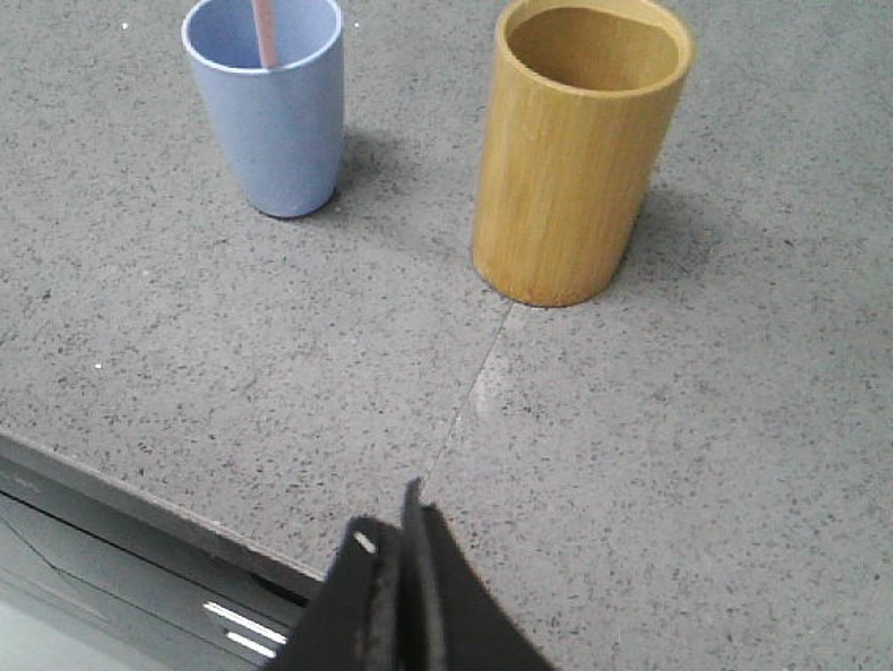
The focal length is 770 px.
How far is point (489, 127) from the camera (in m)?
0.347
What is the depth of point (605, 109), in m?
0.307
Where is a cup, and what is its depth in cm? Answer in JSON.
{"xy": [278, 117], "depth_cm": 38.0}
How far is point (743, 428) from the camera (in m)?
0.366
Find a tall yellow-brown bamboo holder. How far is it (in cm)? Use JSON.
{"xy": [589, 71], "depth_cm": 37.3}
